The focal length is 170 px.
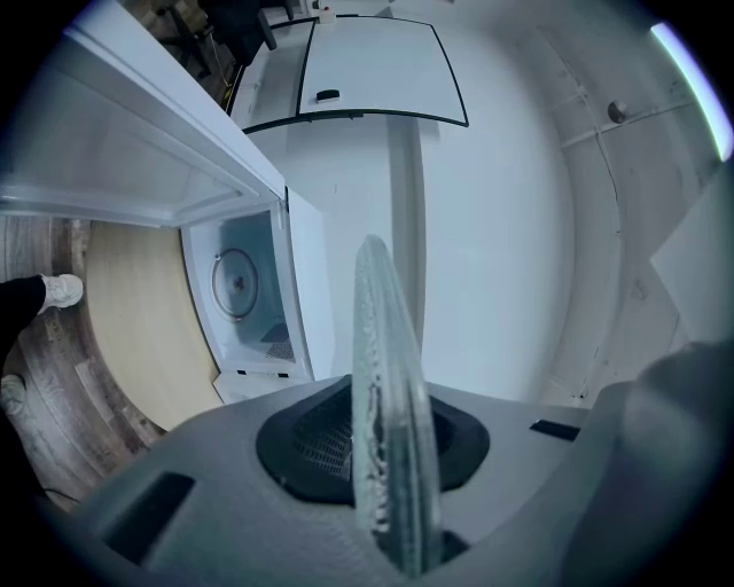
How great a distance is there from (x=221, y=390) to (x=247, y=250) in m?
0.36

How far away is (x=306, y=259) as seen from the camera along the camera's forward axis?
0.32 metres

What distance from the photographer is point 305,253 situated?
30.9cm

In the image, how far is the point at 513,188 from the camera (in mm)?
834

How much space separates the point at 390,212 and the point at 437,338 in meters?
0.82

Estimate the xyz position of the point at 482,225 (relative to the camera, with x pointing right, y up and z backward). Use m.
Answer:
(0.684, 0.393, -0.878)

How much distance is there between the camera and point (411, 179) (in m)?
0.93

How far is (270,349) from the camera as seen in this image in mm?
353

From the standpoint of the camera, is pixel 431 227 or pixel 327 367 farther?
pixel 431 227

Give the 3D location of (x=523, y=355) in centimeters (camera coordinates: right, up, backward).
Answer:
(132.3, -54.7, -111.2)

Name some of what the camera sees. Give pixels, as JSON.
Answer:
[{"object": "plate", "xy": [379, 333]}]

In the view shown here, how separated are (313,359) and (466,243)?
977 mm

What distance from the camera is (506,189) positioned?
835 millimetres

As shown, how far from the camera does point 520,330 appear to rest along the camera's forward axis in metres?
1.05

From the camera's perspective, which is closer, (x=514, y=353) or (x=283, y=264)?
(x=283, y=264)

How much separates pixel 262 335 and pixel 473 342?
3.910 feet

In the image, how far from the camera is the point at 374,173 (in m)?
0.91

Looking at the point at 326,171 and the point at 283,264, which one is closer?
the point at 283,264
